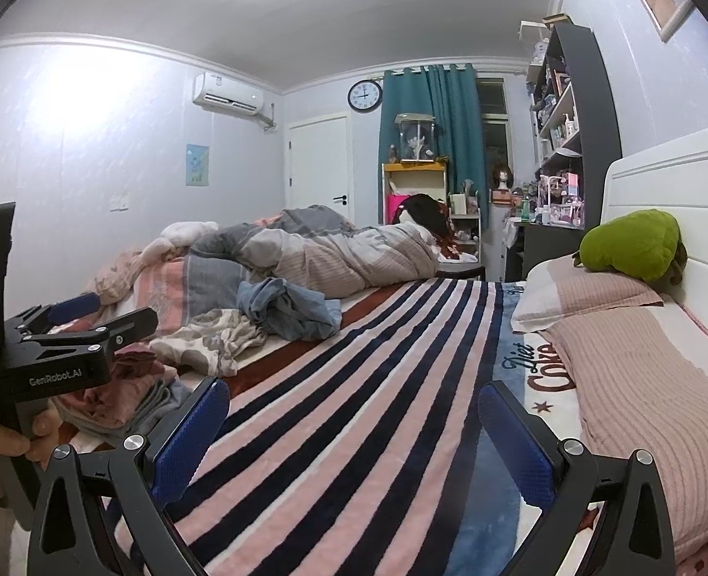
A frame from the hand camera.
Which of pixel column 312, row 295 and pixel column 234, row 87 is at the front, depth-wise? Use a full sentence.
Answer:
Depth-wise, of pixel column 312, row 295 and pixel column 234, row 87, the nearer is pixel column 312, row 295.
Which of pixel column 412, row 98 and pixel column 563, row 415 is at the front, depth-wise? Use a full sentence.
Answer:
Depth-wise, of pixel column 412, row 98 and pixel column 563, row 415, the nearer is pixel column 563, row 415.
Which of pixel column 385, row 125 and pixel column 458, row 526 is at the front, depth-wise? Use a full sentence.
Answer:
Depth-wise, of pixel column 385, row 125 and pixel column 458, row 526, the nearer is pixel column 458, row 526.
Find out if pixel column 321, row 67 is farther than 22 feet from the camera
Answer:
nope
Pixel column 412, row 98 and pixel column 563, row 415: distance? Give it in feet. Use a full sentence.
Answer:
In the real scene, pixel column 412, row 98 and pixel column 563, row 415 are separated by 10.4 feet, point to point.
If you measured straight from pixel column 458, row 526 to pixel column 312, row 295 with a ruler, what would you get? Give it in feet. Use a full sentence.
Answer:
The 3D distance between pixel column 458, row 526 and pixel column 312, row 295 comes to 1.9 feet.
